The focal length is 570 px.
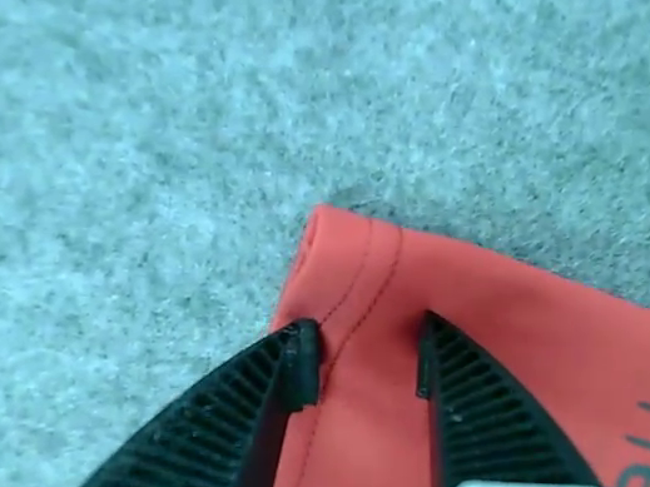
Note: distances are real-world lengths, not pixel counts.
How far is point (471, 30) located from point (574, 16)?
0.019 m

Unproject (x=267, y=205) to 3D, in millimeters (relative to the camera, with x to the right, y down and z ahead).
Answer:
(-11, -7, 114)

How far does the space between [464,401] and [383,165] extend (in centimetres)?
4.7

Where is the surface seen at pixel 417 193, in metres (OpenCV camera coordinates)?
(0.019, -0.010, 0.114)

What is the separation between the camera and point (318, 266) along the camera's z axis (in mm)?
113

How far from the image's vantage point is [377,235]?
0.111 meters

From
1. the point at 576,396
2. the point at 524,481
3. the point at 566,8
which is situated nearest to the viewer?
the point at 524,481

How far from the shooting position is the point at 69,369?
4.81 inches

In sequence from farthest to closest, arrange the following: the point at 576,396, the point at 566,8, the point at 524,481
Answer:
the point at 576,396
the point at 566,8
the point at 524,481

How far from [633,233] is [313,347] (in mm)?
71

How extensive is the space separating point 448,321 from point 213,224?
5.3 cm

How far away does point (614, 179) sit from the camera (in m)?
0.115

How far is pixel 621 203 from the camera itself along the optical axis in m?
0.117

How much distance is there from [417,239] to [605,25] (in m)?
0.053

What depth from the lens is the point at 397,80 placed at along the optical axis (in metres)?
0.107

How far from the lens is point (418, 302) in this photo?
4.64 inches

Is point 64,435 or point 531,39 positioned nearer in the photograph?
point 531,39

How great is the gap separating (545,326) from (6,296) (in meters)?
0.111

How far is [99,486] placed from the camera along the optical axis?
82 mm

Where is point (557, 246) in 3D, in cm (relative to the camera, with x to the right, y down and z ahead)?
(4.9, 0.1, 11.9)

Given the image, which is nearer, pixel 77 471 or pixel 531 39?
pixel 531 39

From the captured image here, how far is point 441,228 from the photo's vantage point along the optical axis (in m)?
0.117
